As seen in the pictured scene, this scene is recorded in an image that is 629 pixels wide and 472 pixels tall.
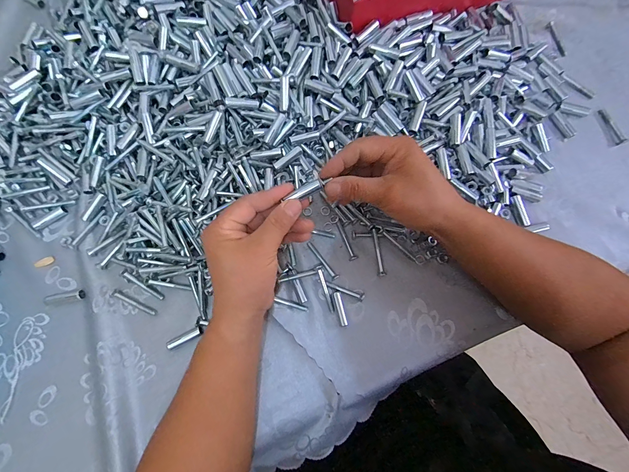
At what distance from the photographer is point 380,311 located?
1.139 feet

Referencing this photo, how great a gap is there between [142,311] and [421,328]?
323 mm

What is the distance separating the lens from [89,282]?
35.1 cm

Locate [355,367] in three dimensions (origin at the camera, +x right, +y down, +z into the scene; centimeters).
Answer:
(4.6, 14.7, 33.3)

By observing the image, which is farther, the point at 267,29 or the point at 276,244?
the point at 267,29

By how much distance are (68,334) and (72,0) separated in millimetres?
463

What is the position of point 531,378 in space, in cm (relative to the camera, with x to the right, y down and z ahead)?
(73.7, 48.2, 101.0)

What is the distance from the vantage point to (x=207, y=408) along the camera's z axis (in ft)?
0.837

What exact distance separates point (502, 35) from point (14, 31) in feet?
2.291

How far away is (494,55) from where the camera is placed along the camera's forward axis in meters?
0.400

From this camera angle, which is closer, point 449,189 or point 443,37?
point 449,189

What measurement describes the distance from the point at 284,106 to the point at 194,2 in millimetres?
205

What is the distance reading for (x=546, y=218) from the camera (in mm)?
372

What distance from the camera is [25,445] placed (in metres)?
0.315

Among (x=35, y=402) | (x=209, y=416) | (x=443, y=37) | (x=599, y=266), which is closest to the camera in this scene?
(x=209, y=416)

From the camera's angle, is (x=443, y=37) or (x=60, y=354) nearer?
(x=60, y=354)

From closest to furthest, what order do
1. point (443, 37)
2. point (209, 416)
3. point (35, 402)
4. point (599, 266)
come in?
point (209, 416)
point (599, 266)
point (35, 402)
point (443, 37)

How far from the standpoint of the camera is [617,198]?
0.380 m

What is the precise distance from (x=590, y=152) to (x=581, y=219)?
9.9 cm

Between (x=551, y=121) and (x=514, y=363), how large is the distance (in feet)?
3.116

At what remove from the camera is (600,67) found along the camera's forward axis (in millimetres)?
413

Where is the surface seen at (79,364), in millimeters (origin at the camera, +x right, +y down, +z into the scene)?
(-263, 144, 334)

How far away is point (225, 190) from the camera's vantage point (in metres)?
0.363
